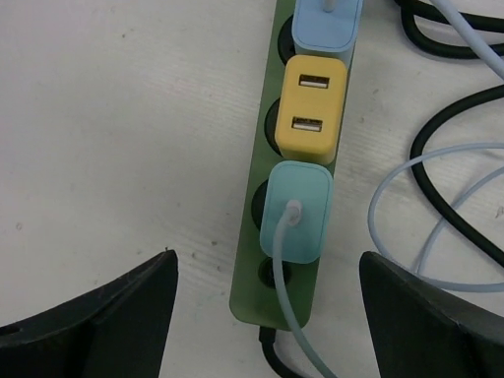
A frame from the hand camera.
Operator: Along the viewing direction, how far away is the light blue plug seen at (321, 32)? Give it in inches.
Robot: 6.3in.
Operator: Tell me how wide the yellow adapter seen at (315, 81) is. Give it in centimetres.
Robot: 2.6cm.
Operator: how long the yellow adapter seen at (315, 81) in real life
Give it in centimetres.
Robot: 4.2cm.
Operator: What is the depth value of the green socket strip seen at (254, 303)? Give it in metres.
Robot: 0.210m.
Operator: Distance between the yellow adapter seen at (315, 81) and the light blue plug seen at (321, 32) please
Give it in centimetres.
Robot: 2.0cm.
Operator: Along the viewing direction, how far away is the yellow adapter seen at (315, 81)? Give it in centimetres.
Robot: 16.0cm.
